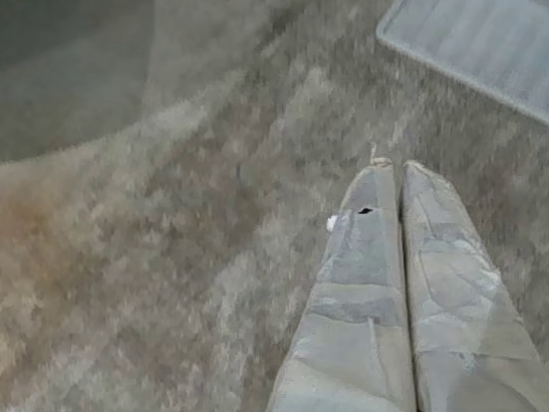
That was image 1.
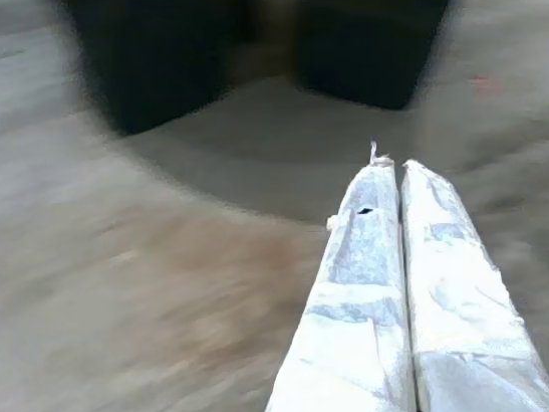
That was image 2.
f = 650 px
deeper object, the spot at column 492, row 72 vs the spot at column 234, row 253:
the spot at column 492, row 72
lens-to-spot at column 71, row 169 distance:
107.4cm
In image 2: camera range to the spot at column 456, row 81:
127.4cm
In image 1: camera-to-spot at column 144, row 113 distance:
79.0cm
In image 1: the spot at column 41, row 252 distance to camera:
73.0cm
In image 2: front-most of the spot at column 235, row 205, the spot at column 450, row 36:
the spot at column 235, row 205
